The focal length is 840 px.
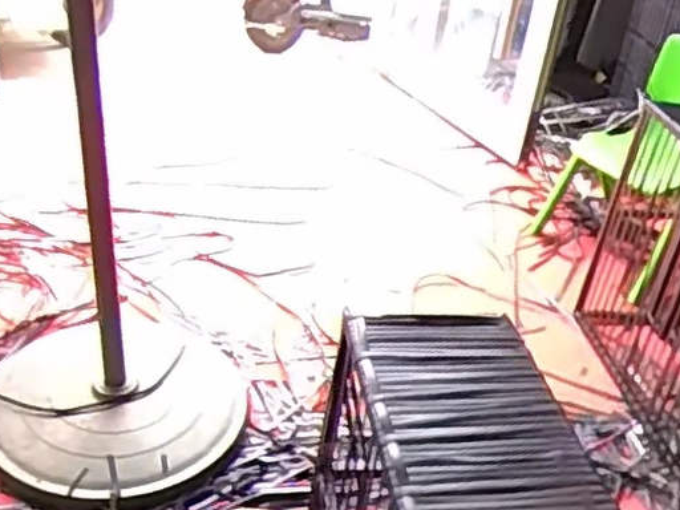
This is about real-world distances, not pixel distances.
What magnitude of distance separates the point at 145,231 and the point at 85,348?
1.724ft

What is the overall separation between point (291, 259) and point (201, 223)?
0.906 feet

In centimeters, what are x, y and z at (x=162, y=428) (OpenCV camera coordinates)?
(-29.8, 29.1, 139.3)

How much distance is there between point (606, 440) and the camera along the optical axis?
61.11 inches

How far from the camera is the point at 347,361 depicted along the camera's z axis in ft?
2.874

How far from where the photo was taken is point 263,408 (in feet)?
4.990

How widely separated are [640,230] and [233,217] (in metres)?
1.023

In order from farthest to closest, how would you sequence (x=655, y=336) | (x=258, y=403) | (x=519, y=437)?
1. (x=655, y=336)
2. (x=258, y=403)
3. (x=519, y=437)

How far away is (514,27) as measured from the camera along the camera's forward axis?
262.2 cm

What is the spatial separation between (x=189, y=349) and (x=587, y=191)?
51.94 inches

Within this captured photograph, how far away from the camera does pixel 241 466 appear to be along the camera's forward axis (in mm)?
1374

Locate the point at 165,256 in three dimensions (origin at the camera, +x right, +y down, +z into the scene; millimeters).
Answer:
(-421, 5, 1997)

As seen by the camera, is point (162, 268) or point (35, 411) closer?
point (35, 411)

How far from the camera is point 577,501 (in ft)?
2.330

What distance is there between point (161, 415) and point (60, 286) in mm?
555

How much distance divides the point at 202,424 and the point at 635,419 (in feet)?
2.689

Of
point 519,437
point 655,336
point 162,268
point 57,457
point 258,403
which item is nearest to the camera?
point 519,437

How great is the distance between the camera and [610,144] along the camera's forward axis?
223.3 cm

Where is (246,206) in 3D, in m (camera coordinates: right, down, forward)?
(-0.256, -0.132, 2.269)

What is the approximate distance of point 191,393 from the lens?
1.491 m

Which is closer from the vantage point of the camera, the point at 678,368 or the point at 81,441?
the point at 81,441

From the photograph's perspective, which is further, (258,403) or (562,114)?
(562,114)

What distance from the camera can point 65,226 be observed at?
2.105 meters
